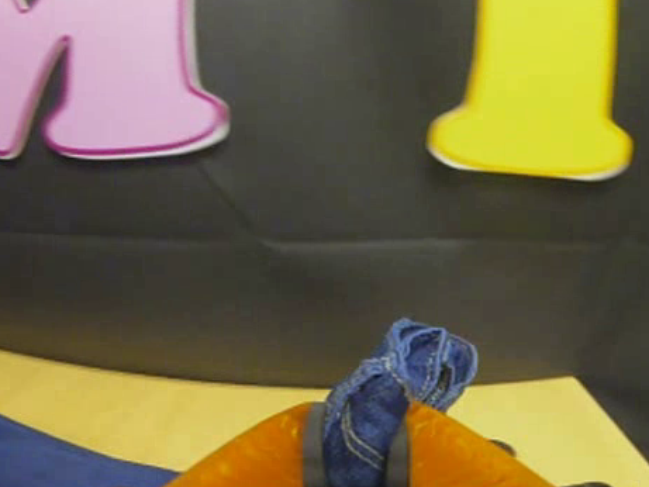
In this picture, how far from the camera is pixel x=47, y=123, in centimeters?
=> approximately 35.0 centimeters
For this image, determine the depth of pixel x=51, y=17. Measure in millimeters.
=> approximately 301 millimeters
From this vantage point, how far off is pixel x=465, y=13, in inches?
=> approximately 11.4 inches
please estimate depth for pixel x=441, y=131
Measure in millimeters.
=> approximately 340 millimeters
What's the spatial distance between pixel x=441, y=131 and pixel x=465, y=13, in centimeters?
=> approximately 11.2 centimeters
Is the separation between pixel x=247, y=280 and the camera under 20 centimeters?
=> no
